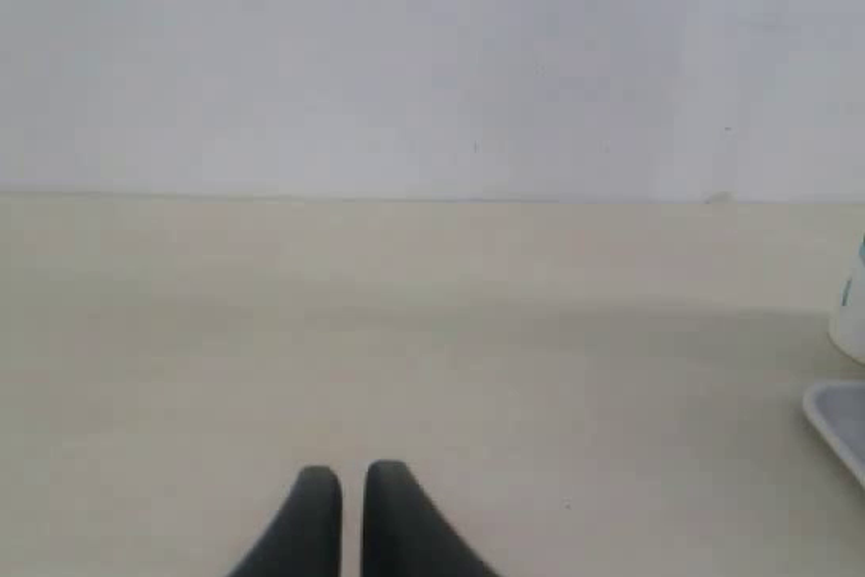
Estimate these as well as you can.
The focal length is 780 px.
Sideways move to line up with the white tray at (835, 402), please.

260 millimetres right

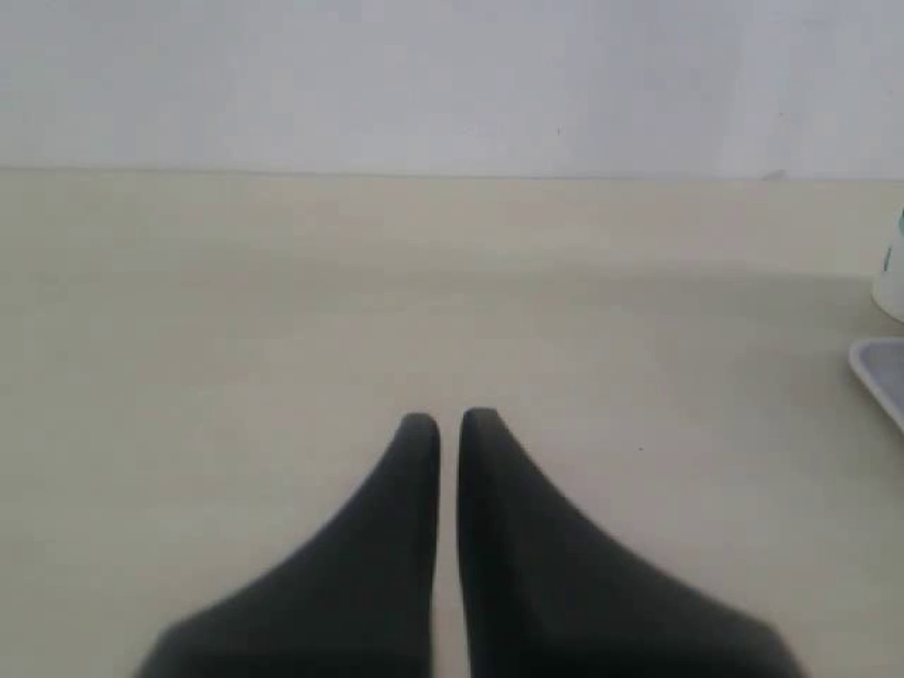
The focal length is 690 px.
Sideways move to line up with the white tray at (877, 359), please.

259 millimetres right

